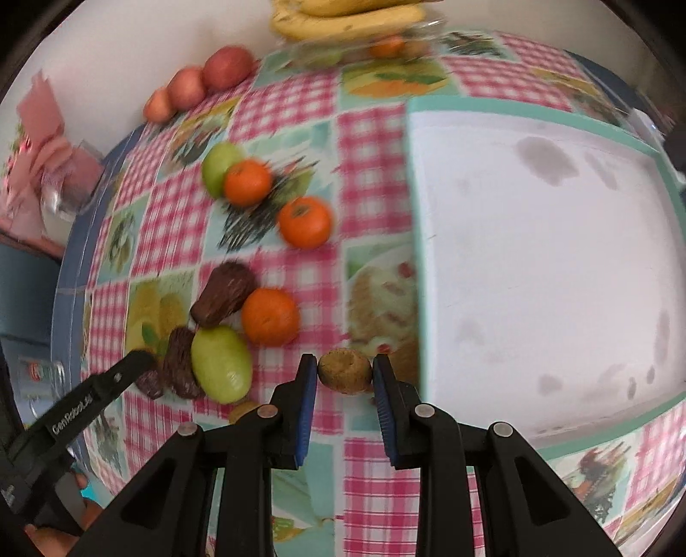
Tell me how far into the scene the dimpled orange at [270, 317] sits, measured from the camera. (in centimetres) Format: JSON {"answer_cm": 14}
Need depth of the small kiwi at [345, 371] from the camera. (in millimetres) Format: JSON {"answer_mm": 117}
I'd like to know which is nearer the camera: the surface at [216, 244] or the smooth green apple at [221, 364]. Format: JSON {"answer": "smooth green apple at [221, 364]"}
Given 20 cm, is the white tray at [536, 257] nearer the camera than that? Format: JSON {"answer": true}
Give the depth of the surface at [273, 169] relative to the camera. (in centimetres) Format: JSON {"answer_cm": 20}
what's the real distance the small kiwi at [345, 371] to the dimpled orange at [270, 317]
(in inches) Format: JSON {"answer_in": 2}
